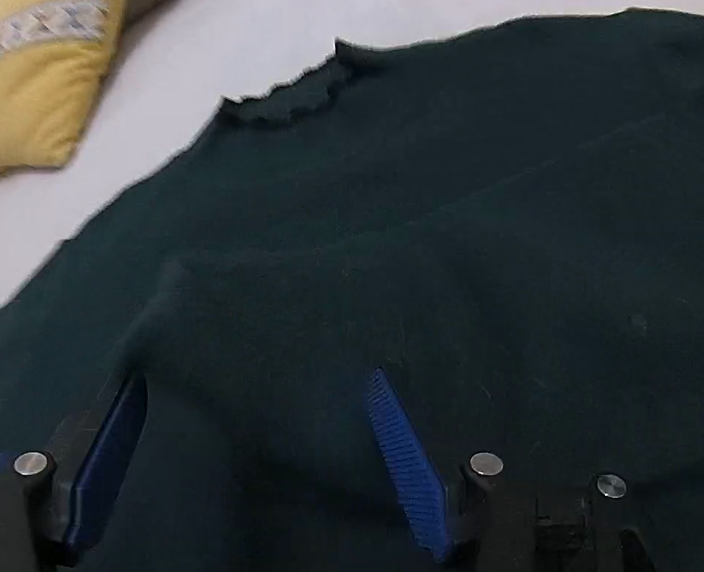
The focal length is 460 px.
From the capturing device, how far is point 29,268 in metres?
0.383

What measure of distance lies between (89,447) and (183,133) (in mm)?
362

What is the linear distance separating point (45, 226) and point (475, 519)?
0.504 m

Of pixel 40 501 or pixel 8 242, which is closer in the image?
pixel 40 501

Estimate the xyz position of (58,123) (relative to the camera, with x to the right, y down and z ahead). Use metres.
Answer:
(-0.370, -0.209, 0.470)

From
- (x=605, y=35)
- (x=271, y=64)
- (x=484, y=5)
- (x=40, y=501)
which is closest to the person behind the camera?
(x=40, y=501)

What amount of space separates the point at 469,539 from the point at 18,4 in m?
0.856

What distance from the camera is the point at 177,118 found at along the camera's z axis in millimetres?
402

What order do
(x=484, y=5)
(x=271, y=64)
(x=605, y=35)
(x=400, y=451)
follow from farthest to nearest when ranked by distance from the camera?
(x=271, y=64)
(x=484, y=5)
(x=605, y=35)
(x=400, y=451)

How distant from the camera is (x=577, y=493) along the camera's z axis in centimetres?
7.8

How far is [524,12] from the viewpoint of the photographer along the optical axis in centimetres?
26.8

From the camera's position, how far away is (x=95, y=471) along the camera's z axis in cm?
7.5

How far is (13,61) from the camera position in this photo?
47.6cm

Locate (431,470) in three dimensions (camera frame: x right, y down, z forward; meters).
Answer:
(0.017, 0.036, 0.084)

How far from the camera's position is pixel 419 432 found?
9.5 centimetres

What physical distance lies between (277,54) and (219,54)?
4.11 inches

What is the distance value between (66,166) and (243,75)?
0.890ft

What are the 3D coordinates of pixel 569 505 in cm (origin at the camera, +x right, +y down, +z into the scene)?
(4.5, 4.2, 7.5)

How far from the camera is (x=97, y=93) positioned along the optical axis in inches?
20.17

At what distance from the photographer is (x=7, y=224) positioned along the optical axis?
480mm

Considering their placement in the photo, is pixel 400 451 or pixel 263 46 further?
pixel 263 46

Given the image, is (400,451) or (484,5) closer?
(400,451)

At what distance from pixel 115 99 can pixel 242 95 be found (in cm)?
27.2
